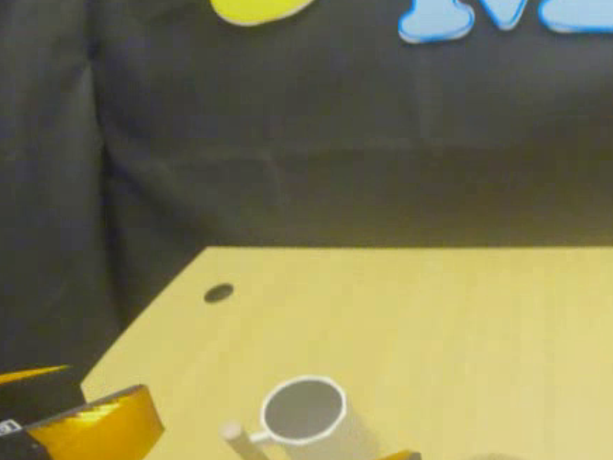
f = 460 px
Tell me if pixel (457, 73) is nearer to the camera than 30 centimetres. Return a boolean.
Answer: false
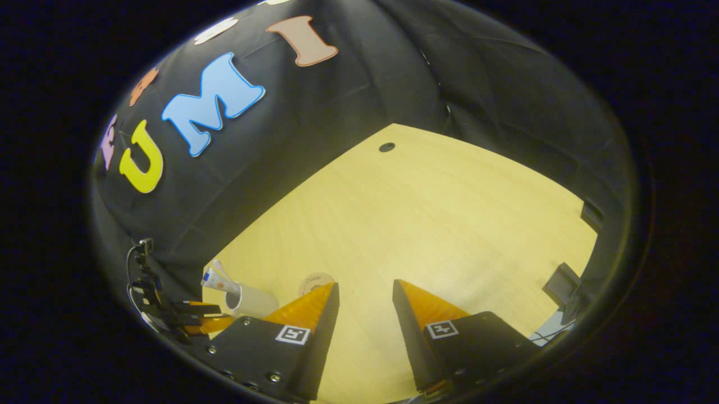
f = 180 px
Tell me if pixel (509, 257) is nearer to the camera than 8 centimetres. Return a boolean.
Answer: false
